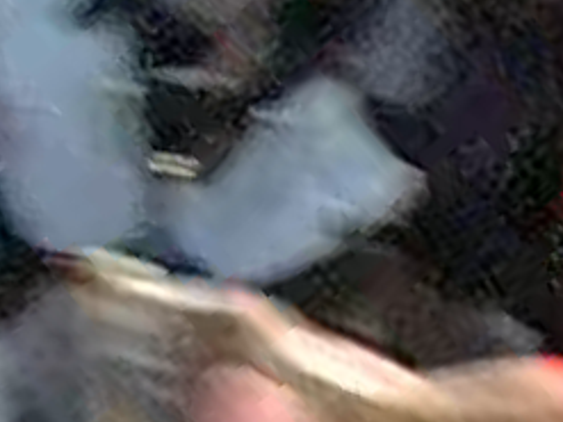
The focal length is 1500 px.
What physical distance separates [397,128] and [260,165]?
2.85 inches

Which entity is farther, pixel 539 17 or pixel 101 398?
pixel 101 398

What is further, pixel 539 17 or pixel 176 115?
pixel 176 115

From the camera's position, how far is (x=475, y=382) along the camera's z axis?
0.38 m

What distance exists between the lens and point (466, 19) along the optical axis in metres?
0.70

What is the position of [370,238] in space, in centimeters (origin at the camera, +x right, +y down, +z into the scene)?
(4.3, 1.3, 73.5)

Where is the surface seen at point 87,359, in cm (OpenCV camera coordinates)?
(-10.6, 8.1, 81.4)

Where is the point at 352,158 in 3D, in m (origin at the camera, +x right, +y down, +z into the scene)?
(0.034, -0.025, 0.735)

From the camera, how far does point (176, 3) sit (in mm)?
790

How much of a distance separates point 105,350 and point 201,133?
13.6 centimetres

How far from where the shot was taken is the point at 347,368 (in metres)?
0.40

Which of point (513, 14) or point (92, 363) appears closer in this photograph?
point (513, 14)

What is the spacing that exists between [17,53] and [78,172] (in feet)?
0.28

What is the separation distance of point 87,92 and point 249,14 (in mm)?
118

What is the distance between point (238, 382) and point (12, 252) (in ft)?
1.50

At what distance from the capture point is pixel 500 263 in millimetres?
714

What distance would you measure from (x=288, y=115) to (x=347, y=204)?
5.4 cm

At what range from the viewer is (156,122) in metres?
0.79

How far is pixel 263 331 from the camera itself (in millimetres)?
404

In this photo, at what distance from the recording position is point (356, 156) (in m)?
0.73

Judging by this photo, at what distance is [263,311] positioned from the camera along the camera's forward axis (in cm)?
40.6
